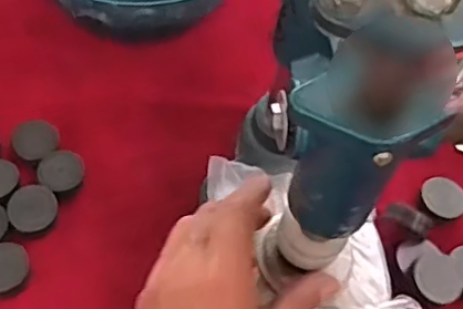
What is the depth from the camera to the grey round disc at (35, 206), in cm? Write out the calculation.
Edges: (6, 209), (58, 209)
Actual span across the line of sight: about 3.5 cm
Span in pixels = 58 - 6 = 52 px
Focal length: about 650 px
Distance = focal length * actual span / span in pixels = 650 * 3.5 / 52 = 43.8 cm
